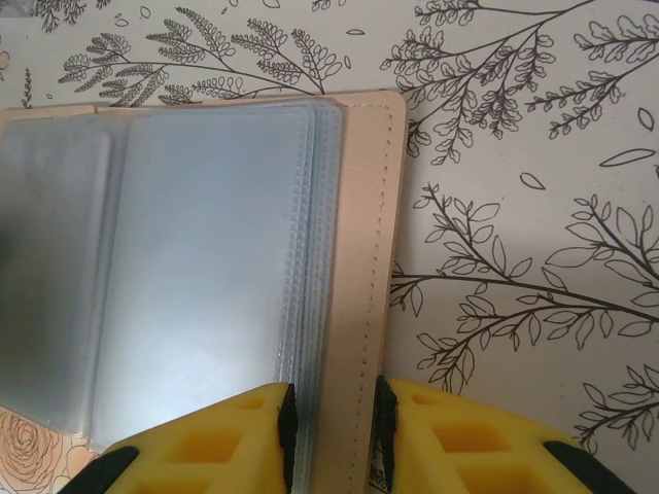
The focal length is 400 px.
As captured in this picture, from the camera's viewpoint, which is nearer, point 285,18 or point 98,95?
point 285,18

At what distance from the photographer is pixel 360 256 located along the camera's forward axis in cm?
9.3

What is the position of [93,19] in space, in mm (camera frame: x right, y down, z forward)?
(-84, -80, 139)

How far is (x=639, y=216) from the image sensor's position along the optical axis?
7.9cm

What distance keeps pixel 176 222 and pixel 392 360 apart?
2.66 inches

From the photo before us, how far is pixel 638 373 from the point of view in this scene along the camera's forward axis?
7.8 centimetres

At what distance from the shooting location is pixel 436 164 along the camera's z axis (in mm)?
94

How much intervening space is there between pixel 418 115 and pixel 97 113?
0.105 m

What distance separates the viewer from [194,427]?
6.9 centimetres

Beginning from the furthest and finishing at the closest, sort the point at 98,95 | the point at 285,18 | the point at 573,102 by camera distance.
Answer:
the point at 98,95, the point at 285,18, the point at 573,102

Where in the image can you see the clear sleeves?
[206,257]

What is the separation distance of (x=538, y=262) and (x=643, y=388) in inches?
1.19

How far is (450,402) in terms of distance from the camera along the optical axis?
7.6cm

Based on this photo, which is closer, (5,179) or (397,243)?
(397,243)

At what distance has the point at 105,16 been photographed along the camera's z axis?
0.137 meters

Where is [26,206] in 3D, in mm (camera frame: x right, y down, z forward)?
(-104, -14, 135)

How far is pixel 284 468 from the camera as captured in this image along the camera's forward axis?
0.256 feet
